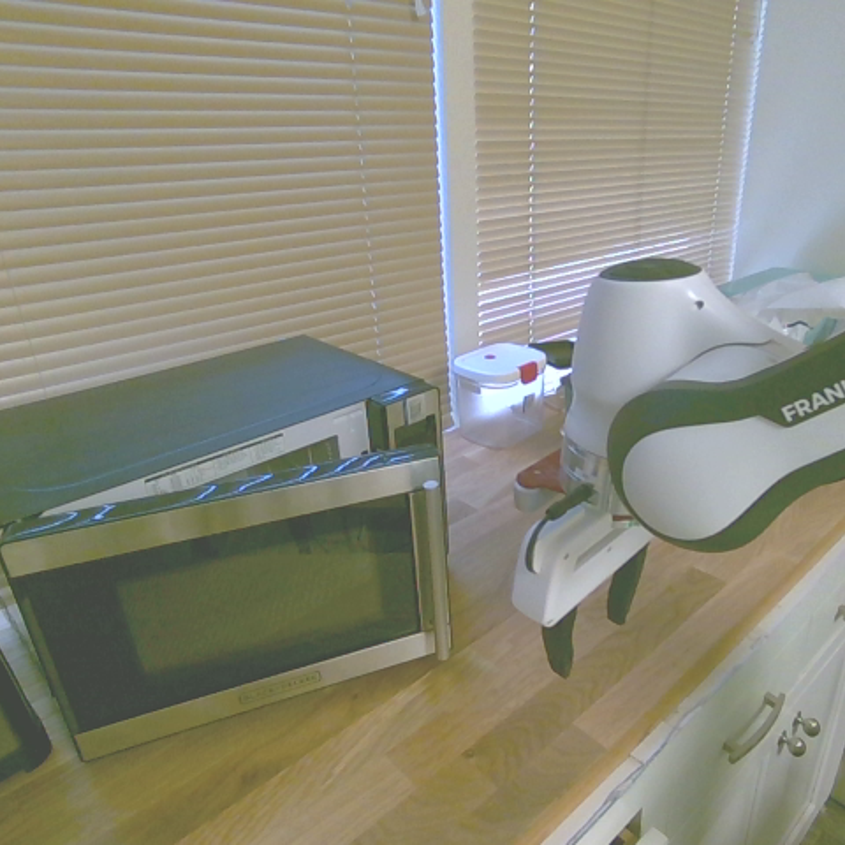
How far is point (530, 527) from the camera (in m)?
0.500
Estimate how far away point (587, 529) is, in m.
0.501
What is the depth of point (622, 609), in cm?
64.5
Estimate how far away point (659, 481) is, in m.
0.370
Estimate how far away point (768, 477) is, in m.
0.347
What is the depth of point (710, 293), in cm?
44.2
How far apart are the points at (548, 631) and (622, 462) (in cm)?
23.2
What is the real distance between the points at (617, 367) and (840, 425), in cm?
16.1
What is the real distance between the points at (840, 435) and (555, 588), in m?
0.234
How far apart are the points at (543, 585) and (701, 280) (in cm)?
23.0
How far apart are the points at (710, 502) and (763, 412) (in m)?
0.053
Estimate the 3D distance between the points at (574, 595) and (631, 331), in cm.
20.4
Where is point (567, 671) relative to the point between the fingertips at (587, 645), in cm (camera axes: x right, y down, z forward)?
-2.1, 0.8, -4.4
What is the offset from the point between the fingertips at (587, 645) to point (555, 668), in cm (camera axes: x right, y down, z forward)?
-3.1, 0.7, -3.8
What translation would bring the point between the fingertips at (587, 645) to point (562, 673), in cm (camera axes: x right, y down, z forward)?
-2.5, 1.0, -4.2
